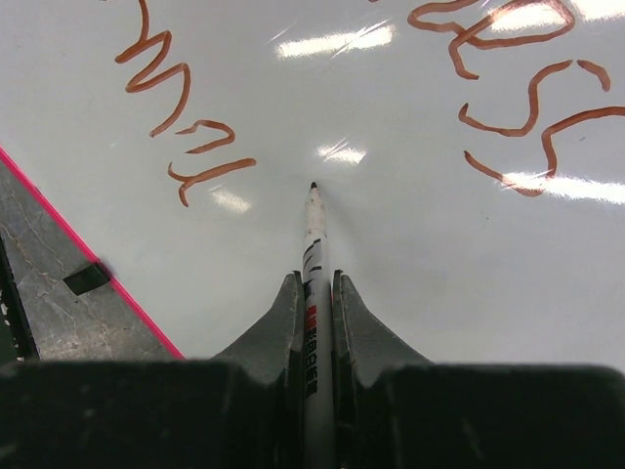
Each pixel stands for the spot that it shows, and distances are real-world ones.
Query: Measure the straight-line distance from pixel (108, 36) to pixel (501, 237). Use a full sentence.
Result: A straight line from pixel (108, 36) to pixel (501, 237) would be 7.5 in long.
Query: What depth does the camera see pixel (62, 39) at? Use a full sentence.
Result: The depth of pixel (62, 39) is 7.6 in.
Query: Where along the depth axis is pixel (361, 179), counting from the camera? Use a full sentence.
Result: The distance between the camera and pixel (361, 179) comes out to 7.2 in.
